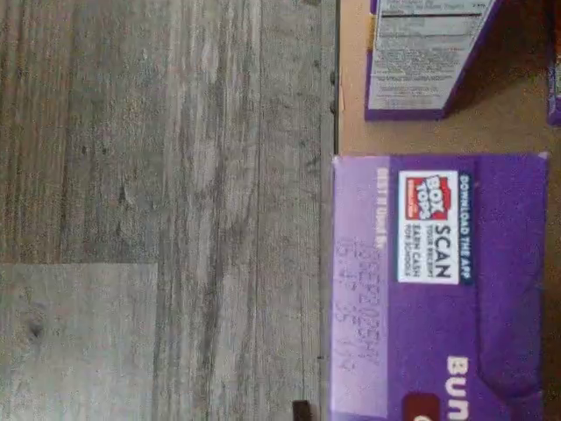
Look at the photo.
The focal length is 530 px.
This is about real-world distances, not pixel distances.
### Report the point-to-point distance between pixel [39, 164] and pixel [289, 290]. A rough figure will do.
22 cm

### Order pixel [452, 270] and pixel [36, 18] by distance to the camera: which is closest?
pixel [452, 270]

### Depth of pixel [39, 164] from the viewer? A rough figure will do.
42 cm

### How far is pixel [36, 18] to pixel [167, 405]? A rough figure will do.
33 cm

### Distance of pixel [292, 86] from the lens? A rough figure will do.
41 cm

